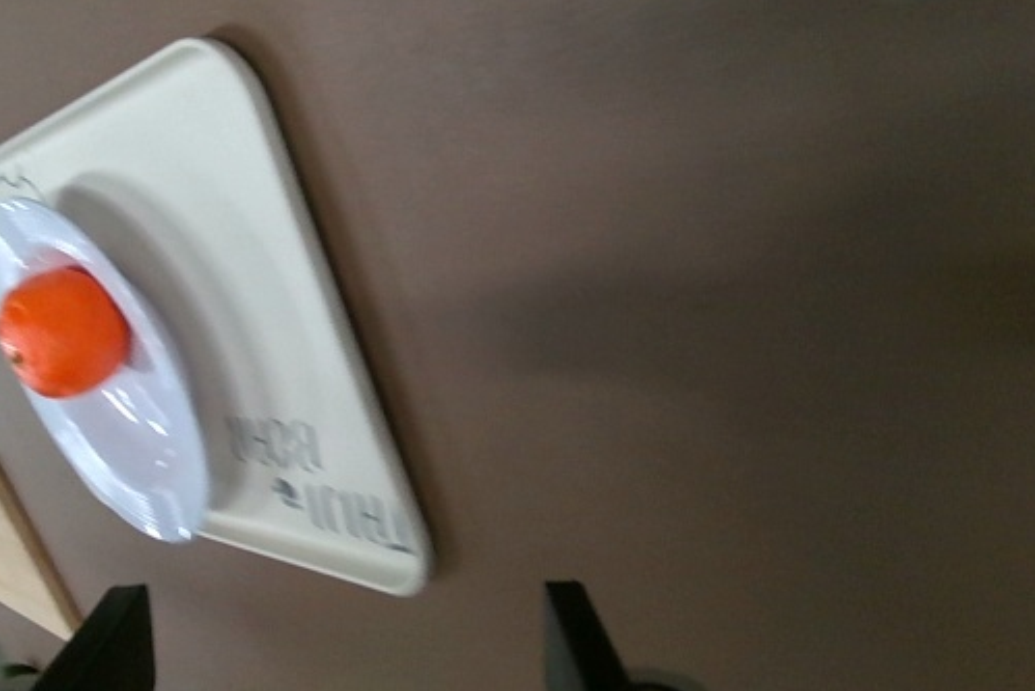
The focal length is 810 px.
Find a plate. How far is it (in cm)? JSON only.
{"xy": [131, 438], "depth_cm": 53.4}
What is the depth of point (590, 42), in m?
0.218
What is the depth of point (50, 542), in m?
0.844
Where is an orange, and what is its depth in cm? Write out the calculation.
Location: (61, 330)
Opposite edges: (27, 281), (96, 385)
Size in pixels = √((96 - 27)² + (385 - 281)²) = 125 px
Physical size ≈ 7.1 cm
Distance = focal length · physical size / size in pixels = 810 · 7.1 / 125 = 46.0 cm
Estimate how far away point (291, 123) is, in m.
0.314
